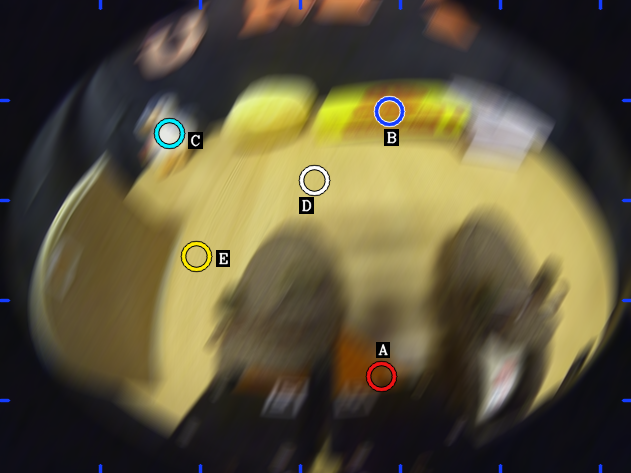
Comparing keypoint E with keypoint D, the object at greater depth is keypoint D.
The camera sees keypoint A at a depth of 7.9 cm.
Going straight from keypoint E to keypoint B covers 38.1 cm.
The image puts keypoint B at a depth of 28.3 cm.
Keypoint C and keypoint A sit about 61.2 cm from each other.
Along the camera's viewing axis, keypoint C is 37.5 cm out.
